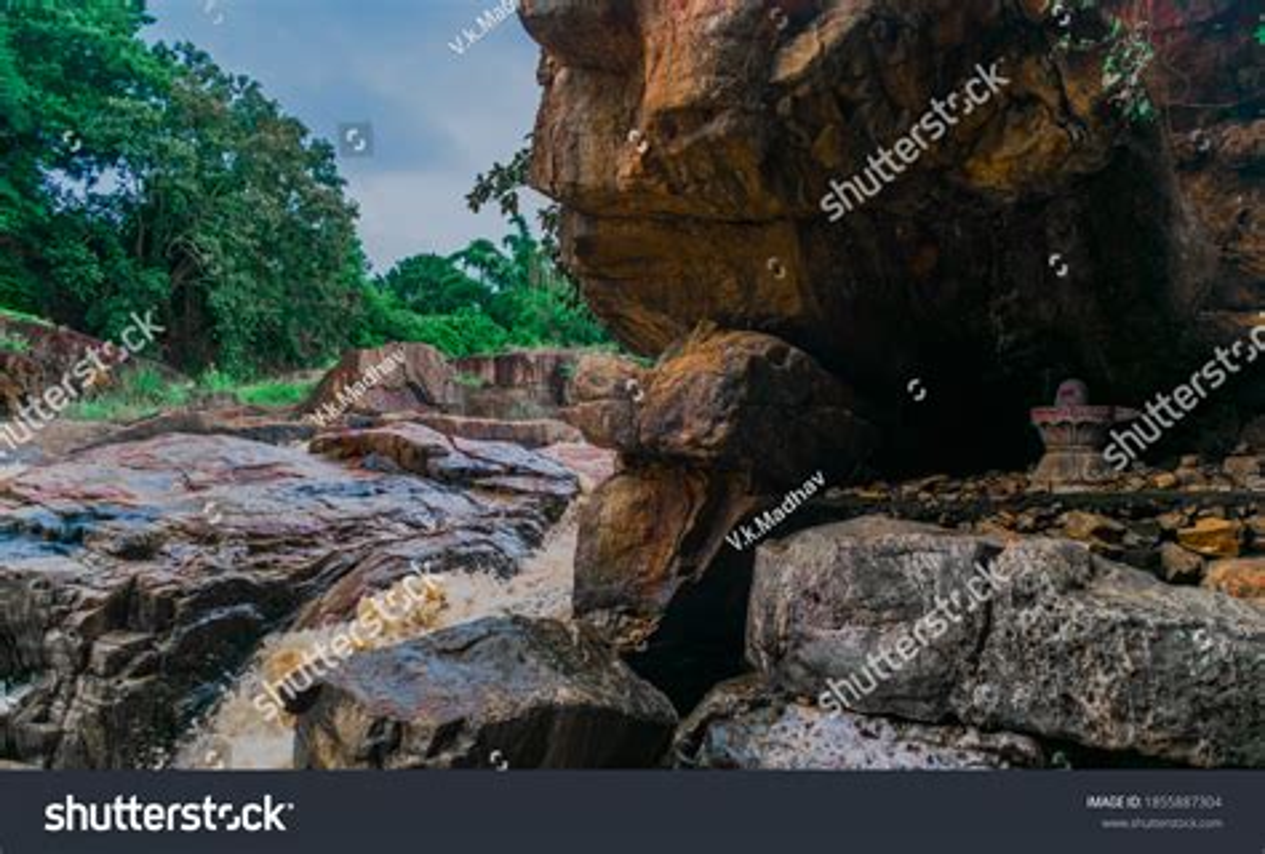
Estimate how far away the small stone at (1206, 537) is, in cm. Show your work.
Opposite edges: (1176, 536), (1243, 538)
True size: about 29.3 cm
Size in the image = sqrt((1243 - 1176)^2 + (538 - 536)^2) = 67 px
Focal length: about 1030 px
Distance from the camera = focal length * true size / size in the image = 1030 * 29.3 / 67 = 450.4 cm
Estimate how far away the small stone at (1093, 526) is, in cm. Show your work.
Opposite edges: (1060, 520), (1124, 535)
True size: about 30.1 cm
Size in the image = sqrt((1124 - 1060)^2 + (535 - 520)^2) = 66 px
Distance from the camera = focal length * true size / size in the image = 1030 * 30.1 / 66 = 469.7 cm
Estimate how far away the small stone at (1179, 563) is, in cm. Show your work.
Opposite edges: (1159, 562), (1205, 562)
True size: about 19.7 cm
Size in the image = 1205 - 1159 = 46 px
Distance from the camera = focal length * true size / size in the image = 1030 * 19.7 / 46 = 441.1 cm
